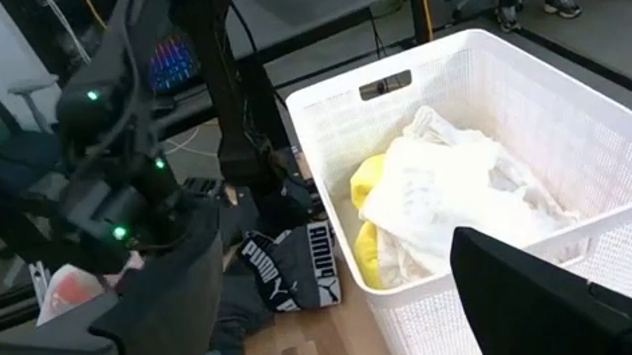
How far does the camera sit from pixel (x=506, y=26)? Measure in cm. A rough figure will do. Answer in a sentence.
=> The photo places pixel (x=506, y=26) at a depth of 281 centimetres.
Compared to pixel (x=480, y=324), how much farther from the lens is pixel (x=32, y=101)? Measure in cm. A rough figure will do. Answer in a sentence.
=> Relative to the camera, pixel (x=32, y=101) is deeper than pixel (x=480, y=324) by 204 centimetres.
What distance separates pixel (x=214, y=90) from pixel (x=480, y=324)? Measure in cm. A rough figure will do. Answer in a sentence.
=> Going straight from pixel (x=214, y=90) to pixel (x=480, y=324) covers 56 centimetres.
